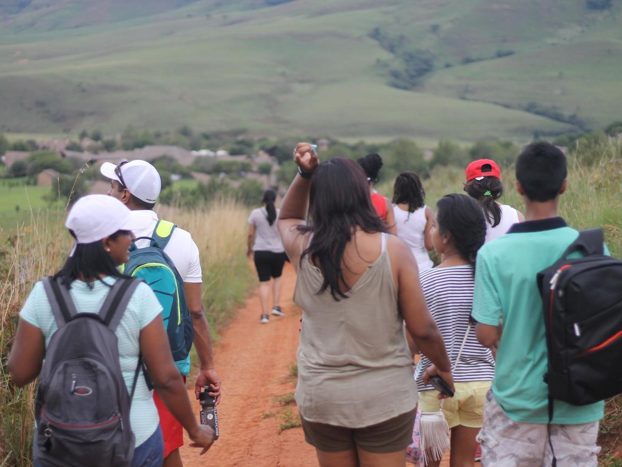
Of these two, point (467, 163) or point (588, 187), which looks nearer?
point (588, 187)

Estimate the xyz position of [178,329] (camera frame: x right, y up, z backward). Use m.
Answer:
(-0.68, -0.49, -3.70)

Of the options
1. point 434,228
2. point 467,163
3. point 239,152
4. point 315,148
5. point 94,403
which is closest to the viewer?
point 94,403

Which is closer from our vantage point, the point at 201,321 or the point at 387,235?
the point at 387,235

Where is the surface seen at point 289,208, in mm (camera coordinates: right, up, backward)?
(-101, 117, -3425)

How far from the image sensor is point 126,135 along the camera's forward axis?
63039 millimetres

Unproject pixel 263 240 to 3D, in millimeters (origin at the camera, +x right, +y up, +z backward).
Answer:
(-752, -112, -11419)

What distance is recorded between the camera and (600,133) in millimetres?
16194

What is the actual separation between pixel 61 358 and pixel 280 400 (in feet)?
15.9

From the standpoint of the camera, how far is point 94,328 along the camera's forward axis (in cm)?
274

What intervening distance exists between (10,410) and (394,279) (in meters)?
3.02

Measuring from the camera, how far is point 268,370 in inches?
344

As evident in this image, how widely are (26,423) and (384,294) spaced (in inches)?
114

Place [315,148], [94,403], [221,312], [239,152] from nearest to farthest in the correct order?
[94,403]
[315,148]
[221,312]
[239,152]

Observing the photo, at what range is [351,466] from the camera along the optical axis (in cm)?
322

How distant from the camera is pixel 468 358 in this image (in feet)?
12.5

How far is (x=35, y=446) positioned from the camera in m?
2.81

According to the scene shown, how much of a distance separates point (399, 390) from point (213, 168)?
45.6 metres

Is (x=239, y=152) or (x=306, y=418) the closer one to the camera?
(x=306, y=418)

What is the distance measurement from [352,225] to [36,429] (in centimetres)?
150

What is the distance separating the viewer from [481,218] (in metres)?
3.87

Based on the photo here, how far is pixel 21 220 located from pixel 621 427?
582 centimetres

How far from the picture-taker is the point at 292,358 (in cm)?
909
